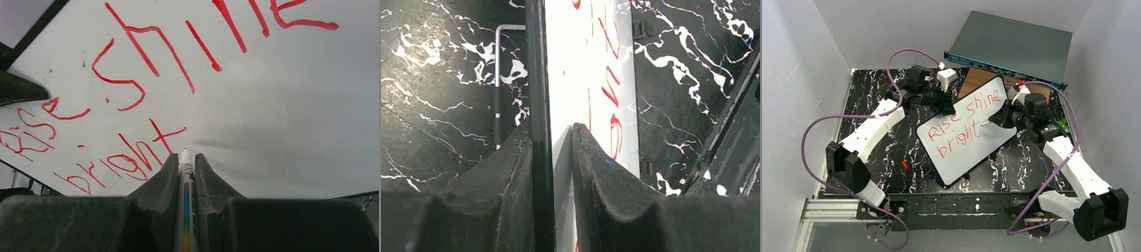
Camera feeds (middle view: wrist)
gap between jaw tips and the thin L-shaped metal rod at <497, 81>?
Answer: 22.7cm
